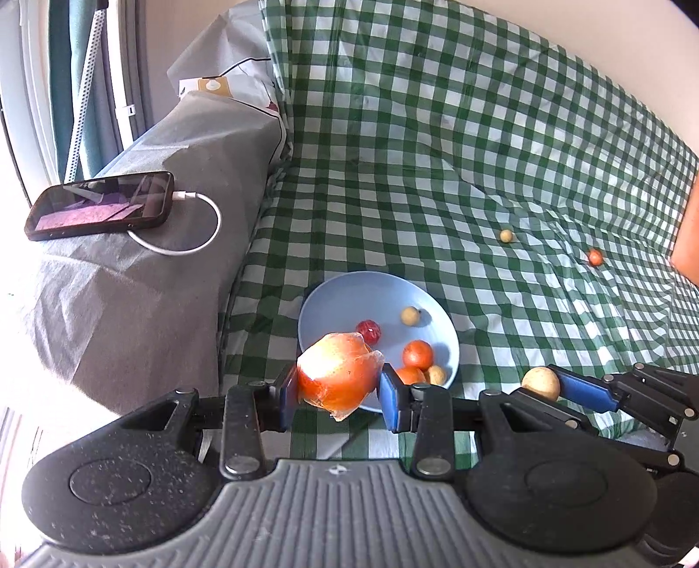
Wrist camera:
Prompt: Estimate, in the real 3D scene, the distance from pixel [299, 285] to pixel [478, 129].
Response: 54 centimetres.

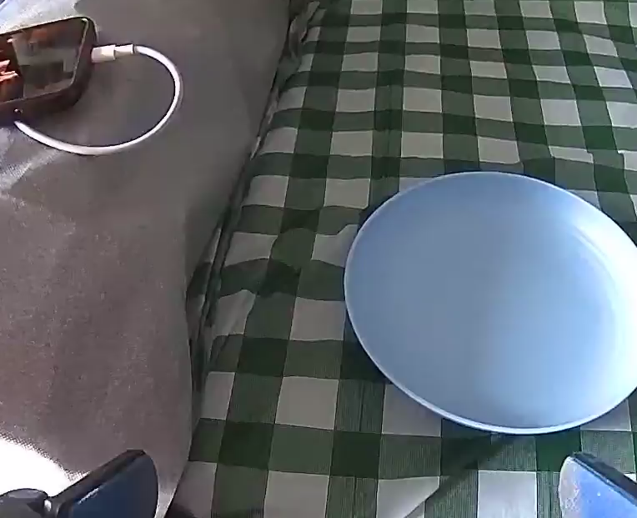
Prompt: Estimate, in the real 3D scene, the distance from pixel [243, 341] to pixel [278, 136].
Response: 19 centimetres.

